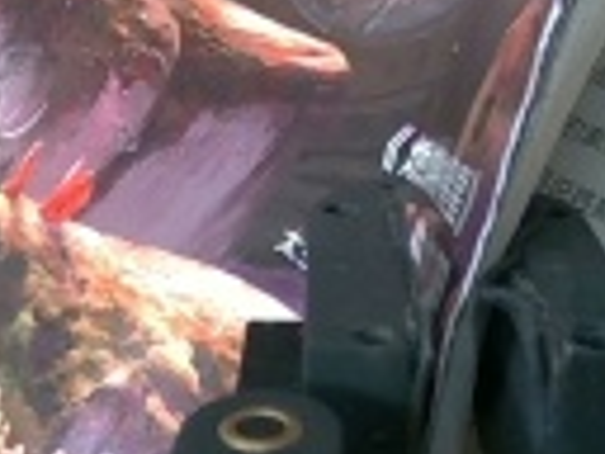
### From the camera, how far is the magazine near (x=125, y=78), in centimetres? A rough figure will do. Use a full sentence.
From the lens, the magazine near (x=125, y=78) is about 15 centimetres away.

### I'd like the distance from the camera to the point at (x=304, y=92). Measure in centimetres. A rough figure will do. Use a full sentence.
The z-distance from the camera to the point at (x=304, y=92) is 12 centimetres.

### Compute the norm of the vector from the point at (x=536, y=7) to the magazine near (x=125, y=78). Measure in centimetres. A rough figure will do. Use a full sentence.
Going straight from the point at (x=536, y=7) to the magazine near (x=125, y=78) covers 7 centimetres.

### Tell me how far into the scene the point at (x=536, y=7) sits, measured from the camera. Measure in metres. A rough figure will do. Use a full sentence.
Relative to the camera, the point at (x=536, y=7) sits at a depth of 0.10 metres.

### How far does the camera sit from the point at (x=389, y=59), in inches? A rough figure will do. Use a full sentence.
The depth of the point at (x=389, y=59) is 4 inches.

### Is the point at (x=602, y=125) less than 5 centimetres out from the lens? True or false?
false

